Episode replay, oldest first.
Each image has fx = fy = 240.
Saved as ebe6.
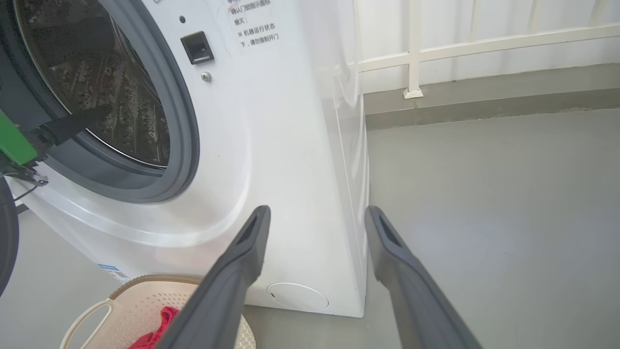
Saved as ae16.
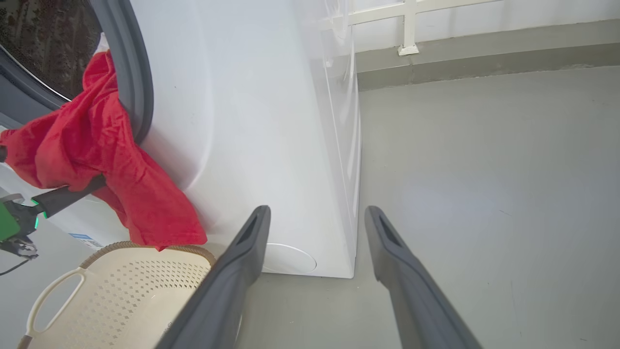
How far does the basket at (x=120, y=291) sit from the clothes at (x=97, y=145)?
0.339m

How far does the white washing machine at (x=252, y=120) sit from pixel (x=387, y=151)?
0.492m

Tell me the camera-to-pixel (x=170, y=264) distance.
0.397m

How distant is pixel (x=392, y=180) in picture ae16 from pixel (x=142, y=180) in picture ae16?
0.472m

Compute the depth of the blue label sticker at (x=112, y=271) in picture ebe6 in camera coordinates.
0.499m

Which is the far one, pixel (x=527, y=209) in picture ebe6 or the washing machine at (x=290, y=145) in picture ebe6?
pixel (x=527, y=209) in picture ebe6

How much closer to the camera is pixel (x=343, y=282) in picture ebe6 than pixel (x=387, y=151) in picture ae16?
0.292m

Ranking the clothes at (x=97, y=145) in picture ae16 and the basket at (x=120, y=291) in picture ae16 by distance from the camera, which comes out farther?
the basket

